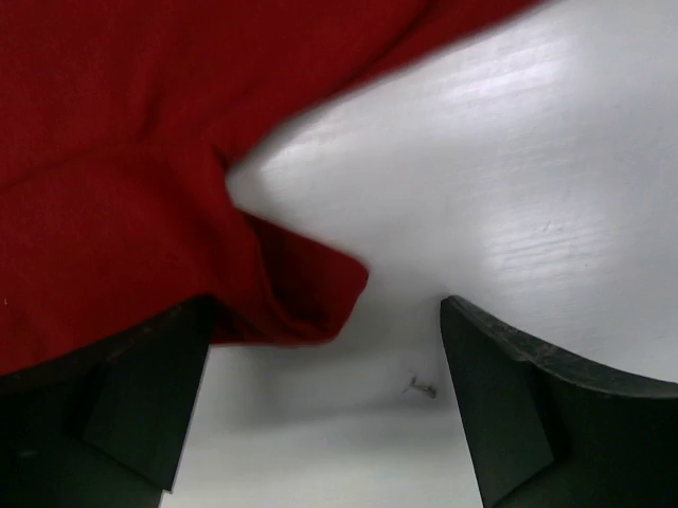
Is the red cloth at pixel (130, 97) to your left, gripper-wise? True or false?
true

How far away along the pointing direction is the red cloth from the gripper fingertips?
0.045 meters

